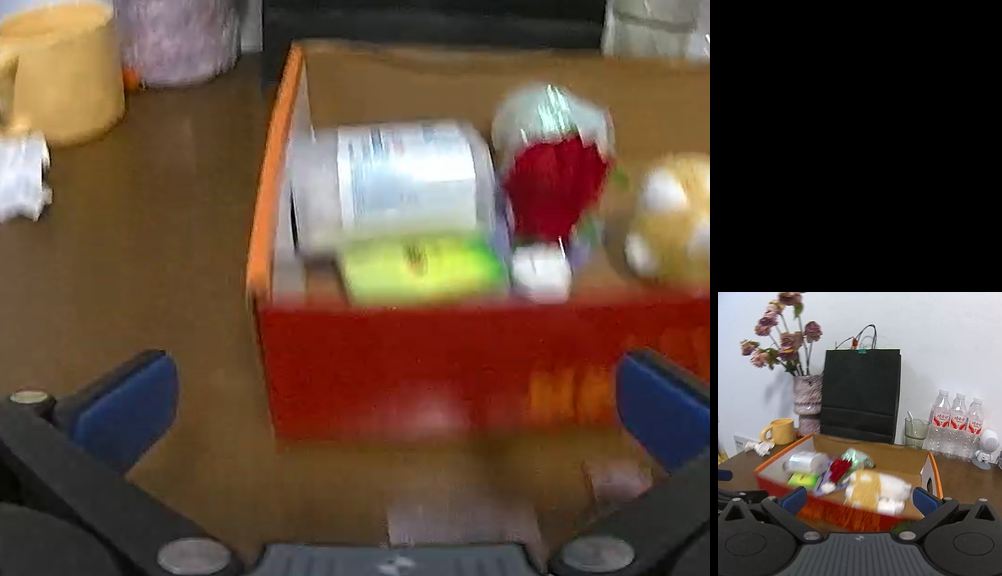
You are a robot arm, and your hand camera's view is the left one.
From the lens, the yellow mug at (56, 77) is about 41 cm away.
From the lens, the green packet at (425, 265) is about 29 cm away.
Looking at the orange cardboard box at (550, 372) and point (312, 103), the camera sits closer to the orange cardboard box at (550, 372).
